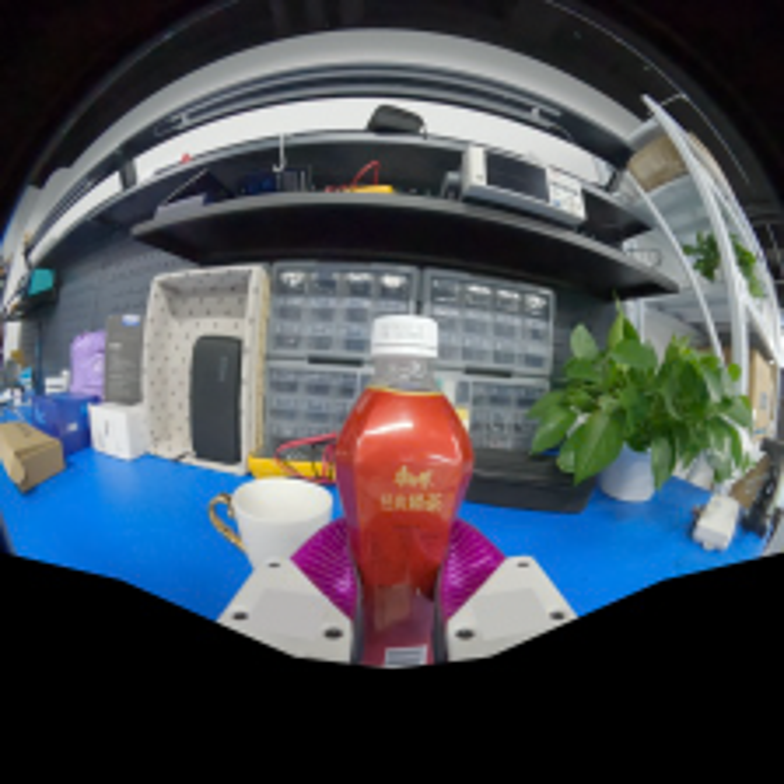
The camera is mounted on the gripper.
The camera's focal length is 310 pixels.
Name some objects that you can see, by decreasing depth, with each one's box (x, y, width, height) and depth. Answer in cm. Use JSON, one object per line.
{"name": "gray box", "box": [424, 270, 132, 108], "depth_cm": 55.0}
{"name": "gray box", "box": [266, 262, 154, 98], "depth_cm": 53.8}
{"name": "beige storage basket", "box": [144, 266, 126, 210], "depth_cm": 51.2}
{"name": "black speaker", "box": [189, 336, 53, 130], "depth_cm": 45.6}
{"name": "white mug", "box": [206, 476, 126, 91], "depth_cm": 27.1}

